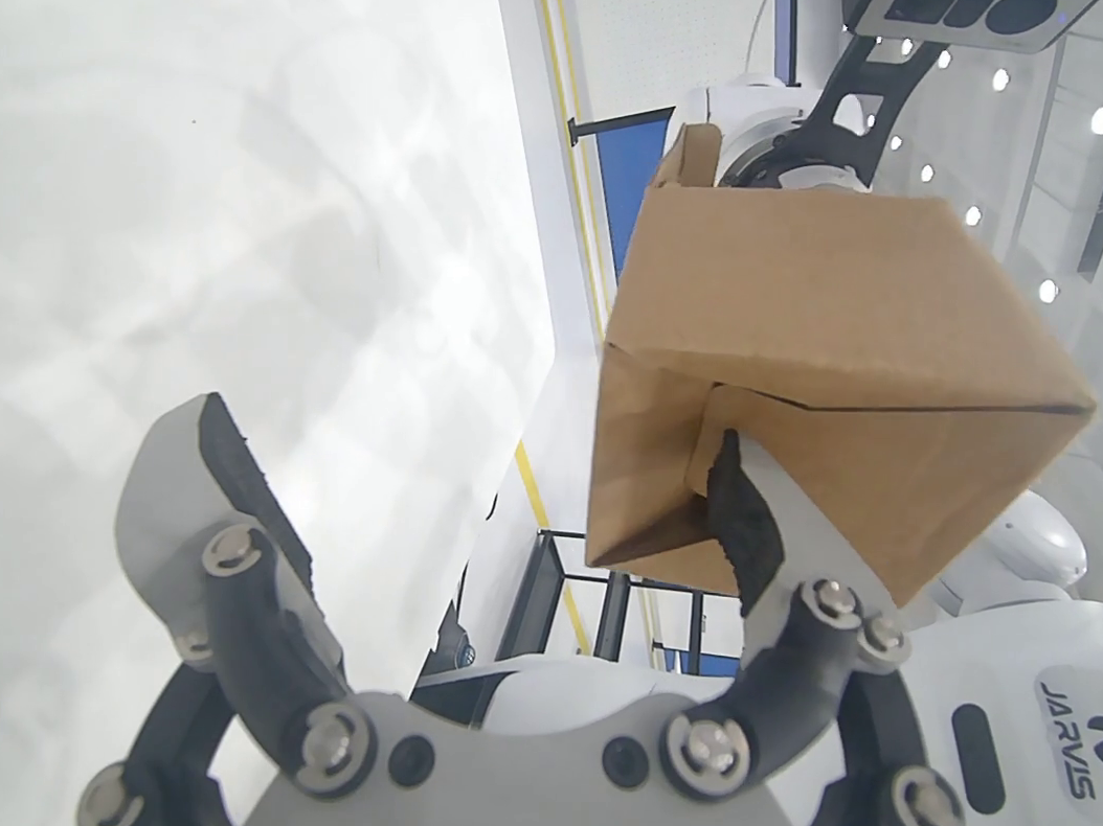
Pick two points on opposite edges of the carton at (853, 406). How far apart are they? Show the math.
Actual size: about 8.5 cm
Opposite edges: (606, 335), (1049, 464)
Apparent size = sqrt((1049 - 606)^2 + (464 - 335)^2) = 461 px
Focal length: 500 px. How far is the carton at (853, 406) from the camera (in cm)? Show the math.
Distance from the camera = focal length * actual size / apparent size = 500 * 8.5 / 461 = 9.2 cm
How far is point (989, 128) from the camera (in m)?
4.14
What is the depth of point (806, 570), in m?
0.08
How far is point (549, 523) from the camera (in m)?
2.55
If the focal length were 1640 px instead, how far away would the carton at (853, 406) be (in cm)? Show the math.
Distance from the camera = focal length * actual size / apparent size = 1640 * 8.5 / 461 = 30.2 cm
